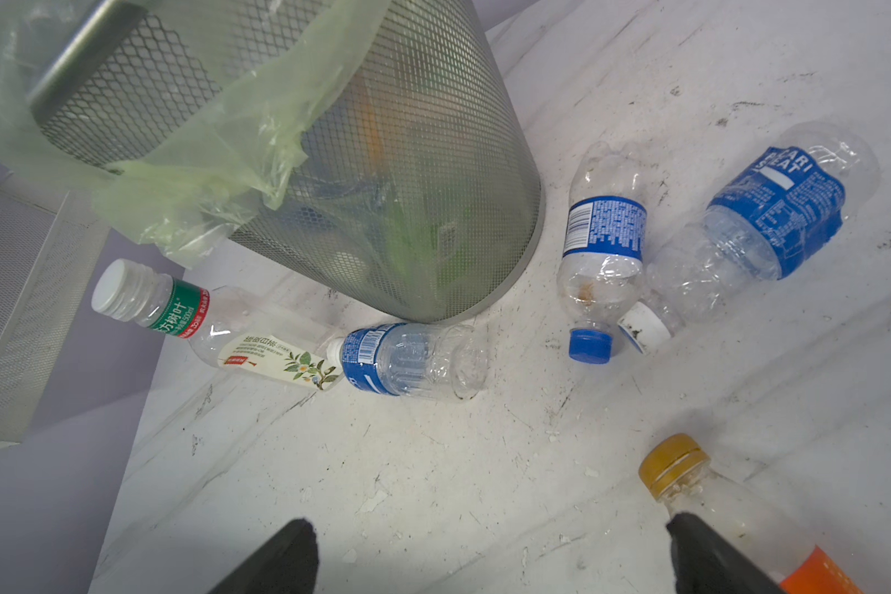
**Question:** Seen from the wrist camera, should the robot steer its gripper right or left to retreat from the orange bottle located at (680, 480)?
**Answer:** left

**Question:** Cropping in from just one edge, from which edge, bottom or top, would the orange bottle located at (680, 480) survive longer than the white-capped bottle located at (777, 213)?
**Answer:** top

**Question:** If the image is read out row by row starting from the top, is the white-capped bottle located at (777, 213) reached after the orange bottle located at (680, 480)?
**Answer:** no

